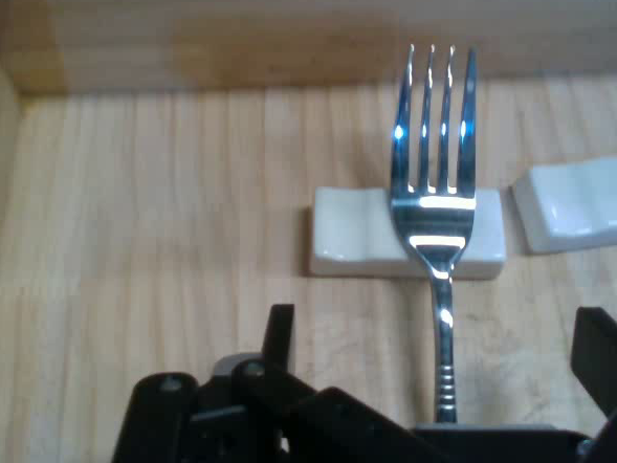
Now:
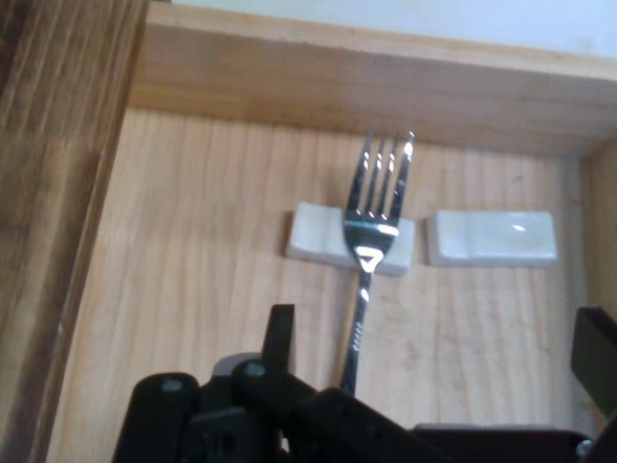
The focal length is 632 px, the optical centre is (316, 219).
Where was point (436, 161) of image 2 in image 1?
[506, 103]
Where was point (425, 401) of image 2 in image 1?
out of view
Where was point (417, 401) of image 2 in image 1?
out of view
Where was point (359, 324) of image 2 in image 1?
[446, 364]
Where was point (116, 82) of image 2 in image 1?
out of view
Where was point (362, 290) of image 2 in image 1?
[442, 309]
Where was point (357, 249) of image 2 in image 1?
[420, 243]
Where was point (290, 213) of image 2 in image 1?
[307, 209]
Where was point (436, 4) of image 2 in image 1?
out of view
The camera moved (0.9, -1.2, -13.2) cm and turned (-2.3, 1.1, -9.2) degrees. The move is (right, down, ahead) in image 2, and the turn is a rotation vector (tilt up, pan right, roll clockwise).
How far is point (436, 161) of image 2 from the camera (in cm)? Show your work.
In image 1: (506, 103)
Lens distortion: small
Corrected for the turn = (506, 103) rotated by (2.3, -1.1, 9.2) degrees = (512, 109)
Shift in x = 512 - 436 = 76 px
Pixels from centre = 512 - 316 = 196 px
Depth = (focal length * move right - pixels from centre * move ahead) / shift = (632 * 0.9 - 196 * (-13.2)) / 76 = (568.8 - (-2587.2)) / 76 = 3156 / 76 = 41.5 cm
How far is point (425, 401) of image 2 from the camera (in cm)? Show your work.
In image 1: out of view, so can't triangulate
Depth ≈ 36.0 cm
